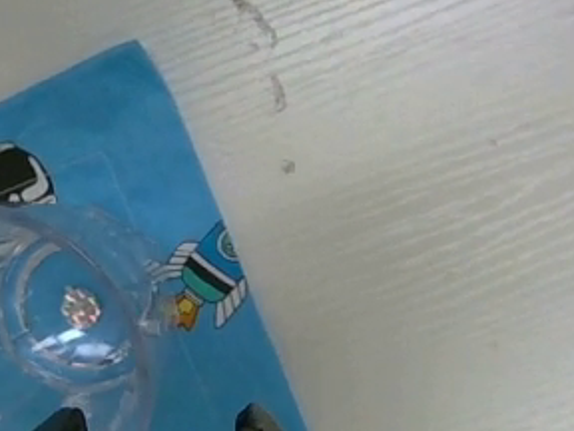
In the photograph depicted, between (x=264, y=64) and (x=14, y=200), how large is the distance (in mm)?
93

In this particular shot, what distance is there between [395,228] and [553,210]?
48 millimetres

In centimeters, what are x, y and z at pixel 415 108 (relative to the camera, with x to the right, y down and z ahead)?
(3.8, -3.2, 25.4)

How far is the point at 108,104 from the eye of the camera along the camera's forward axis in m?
0.255

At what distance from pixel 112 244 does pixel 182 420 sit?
0.065 m

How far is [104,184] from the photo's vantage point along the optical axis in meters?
0.258

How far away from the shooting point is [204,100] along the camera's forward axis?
255 millimetres

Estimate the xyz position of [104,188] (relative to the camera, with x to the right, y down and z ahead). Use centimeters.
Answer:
(-6.0, -0.9, 25.8)

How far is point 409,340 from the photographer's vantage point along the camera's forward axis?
260 millimetres

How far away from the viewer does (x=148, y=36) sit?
0.832 feet

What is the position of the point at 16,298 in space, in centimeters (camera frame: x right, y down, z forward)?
(-9.2, 2.8, 25.9)

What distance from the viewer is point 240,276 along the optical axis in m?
0.259

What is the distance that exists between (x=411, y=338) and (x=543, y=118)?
3.05 inches

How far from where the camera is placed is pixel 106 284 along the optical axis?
25.9 cm

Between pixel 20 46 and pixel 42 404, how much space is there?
12.0 cm

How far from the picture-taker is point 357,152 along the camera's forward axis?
0.255 m

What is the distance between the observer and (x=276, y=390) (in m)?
0.262
